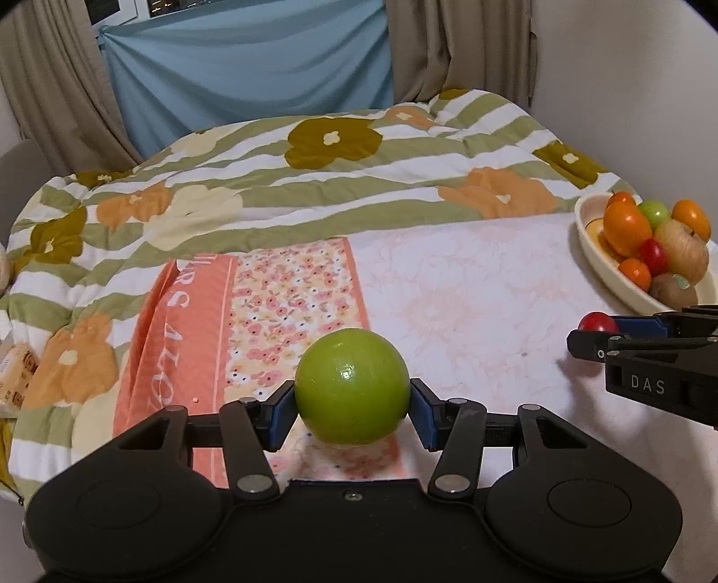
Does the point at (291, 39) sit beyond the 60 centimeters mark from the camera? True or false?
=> true
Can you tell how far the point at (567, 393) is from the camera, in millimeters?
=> approximately 192 millimeters
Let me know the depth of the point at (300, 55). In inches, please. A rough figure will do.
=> approximately 41 inches
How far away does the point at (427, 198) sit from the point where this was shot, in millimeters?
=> approximately 651 millimeters
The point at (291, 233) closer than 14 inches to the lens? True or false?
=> false
